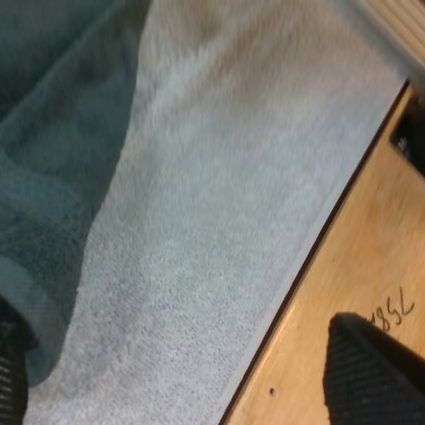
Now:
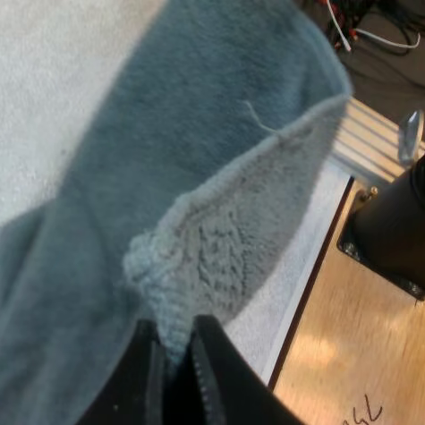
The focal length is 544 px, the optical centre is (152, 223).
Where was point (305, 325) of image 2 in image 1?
[352, 206]
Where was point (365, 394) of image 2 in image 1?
[400, 286]
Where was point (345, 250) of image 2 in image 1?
[399, 143]
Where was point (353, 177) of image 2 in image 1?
[409, 80]
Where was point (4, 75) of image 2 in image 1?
out of view
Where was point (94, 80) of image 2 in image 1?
out of view
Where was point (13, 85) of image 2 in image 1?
out of view
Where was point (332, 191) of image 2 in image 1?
[389, 85]
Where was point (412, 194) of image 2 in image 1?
out of view
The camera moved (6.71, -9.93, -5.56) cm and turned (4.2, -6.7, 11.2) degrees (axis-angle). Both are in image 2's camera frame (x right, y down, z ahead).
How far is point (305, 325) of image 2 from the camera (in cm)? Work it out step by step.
In image 1: (352, 206)
Lens distortion: small
Corrected for the turn = (352, 206) rotated by (-4.2, 6.7, -11.2) degrees = (423, 199)
Shift in y = 199 - 325 = -126 px
Pixels from centre = 199 - 223 = -24 px
Depth = (focal length * move down - pixels from centre * move ahead) / shift = (544 * (-9.93) - (-24) * (-5.56)) / (-126) = (-5401.92 - 133.44) / (-126) = -5535.36 / (-126) = 43.9 cm
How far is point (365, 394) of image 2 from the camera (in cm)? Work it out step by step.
In image 1: (400, 286)
Lens distortion: small
Corrected for the turn = (400, 286) rotated by (-4.2, 6.7, -11.2) degrees = (496, 272)
Shift in x = 496 - 365 = 131 px
Pixels from centre = 496 - 152 = 344 px
Depth = (focal length * move right - pixels from centre * move ahead) / shift = (544 * 6.71 - 344 * (-5.56)) / 131 = (3650.24 - (-1912.64)) / 131 = 5562.88 / 131 = 42.5 cm
